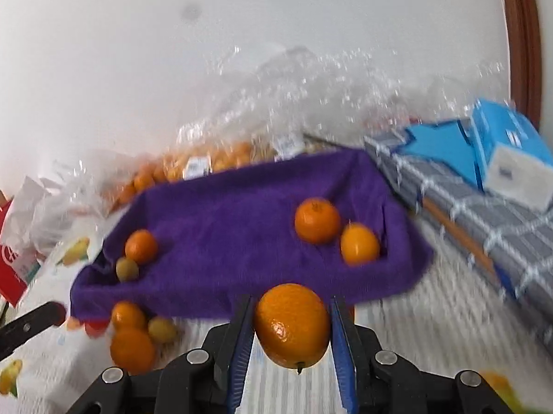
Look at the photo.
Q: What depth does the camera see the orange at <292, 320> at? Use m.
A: around 0.102 meters
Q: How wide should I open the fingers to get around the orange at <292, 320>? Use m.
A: around 0.029 meters
